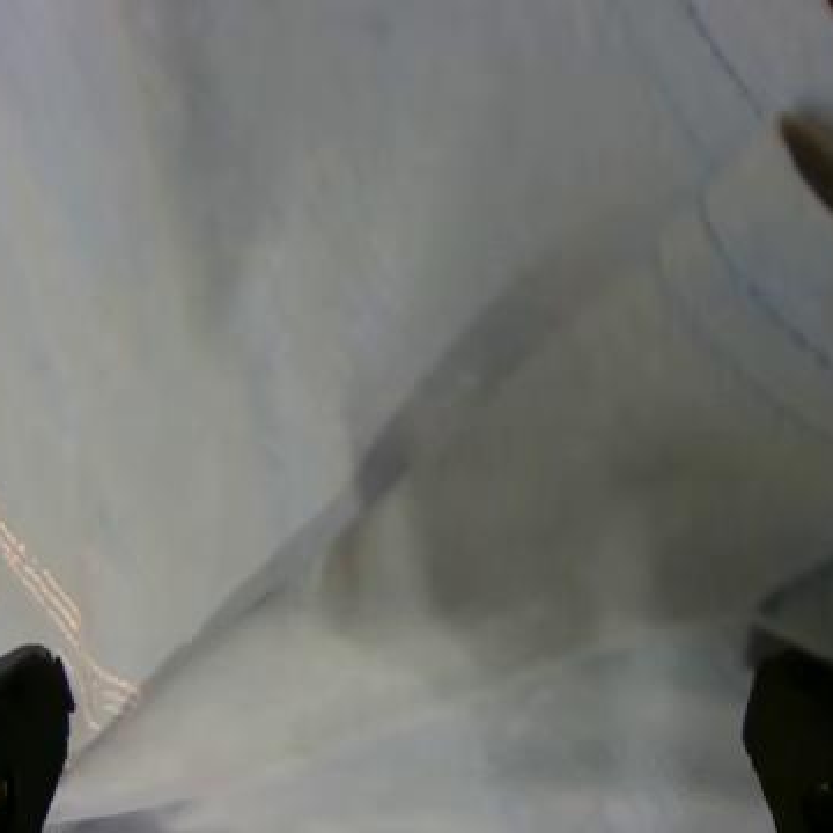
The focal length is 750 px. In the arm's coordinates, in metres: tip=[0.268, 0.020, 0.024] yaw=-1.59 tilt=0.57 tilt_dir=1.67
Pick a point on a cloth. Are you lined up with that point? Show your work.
Cloth: at (364, 304)
Spot straight below the gripper: (519, 551)
Error right in the picture ≈ -0.031 m
Error up in the picture ≈ 0.034 m
Picture right, in the arm's axes = (cos(yaw), sin(yaw)) = (cos(-1.59), sin(-1.59)) = (-0.019, -1.000)
Picture up, in the arm's axes = (-sin(yaw), cos(yaw)) = (1.000, -0.019)
Move = error right · picture right + error up · picture up = -0.031 · (-0.019, -1.000) + 0.034 · (1.000, -0.019) = (0.035, 0.030) m
Goal = tip + move = (0.268, 0.020) + (0.035, 0.030) = (0.303, 0.050) m
Length of the move = √(0.035² + 0.030²) = 0.046 m
Lined up (within 0.02 m)? 0.046 ≥ 0.02, so no
